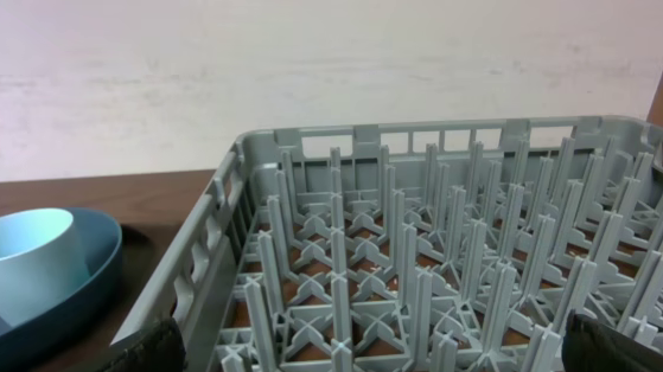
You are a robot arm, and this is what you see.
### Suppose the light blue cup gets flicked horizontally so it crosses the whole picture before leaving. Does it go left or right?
right

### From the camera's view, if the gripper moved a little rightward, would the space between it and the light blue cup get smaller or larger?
larger

